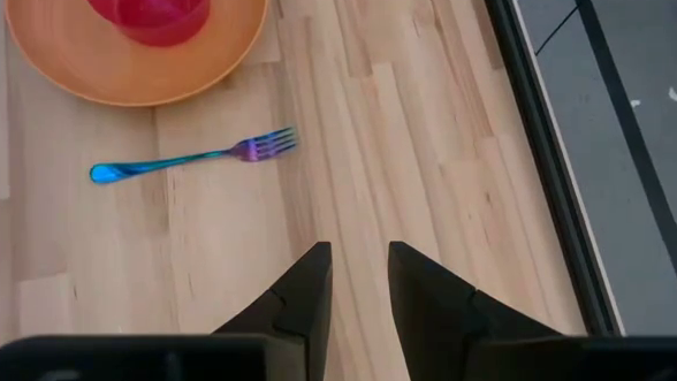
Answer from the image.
What is the direct line distance between the spot at pixel x=478, y=283 and the spot at pixel x=412, y=367? (in inches)
Answer:
~12.4 inches
What's the as-the-crow-flies distance from the spot at pixel x=158, y=68 to the spot at pixel x=496, y=154? (in inches)
Answer:
14.4 inches or so.
Next: depth of the spot at pixel x=472, y=267 minus depth of the spot at pixel x=412, y=367. (in inches)
Answer:
The spot at pixel x=472, y=267 is 11.4 inches farther back.
Compute the depth of the spot at pixel x=158, y=68 in camera coordinates. (in inches)
Answer:
That's 14.8 inches.
Roughly how far is the spot at pixel x=472, y=267 from the spot at pixel x=144, y=5 in the actual scene? (in inches)
Answer:
Somewhere around 17.2 inches.
Depth reading at the spot at pixel x=195, y=144? (in inches)
Answer:
14.5 inches or so.
Please report the distance between the lens and the spot at pixel x=496, y=154. (in inches)
Answer:
Depth: 16.0 inches.
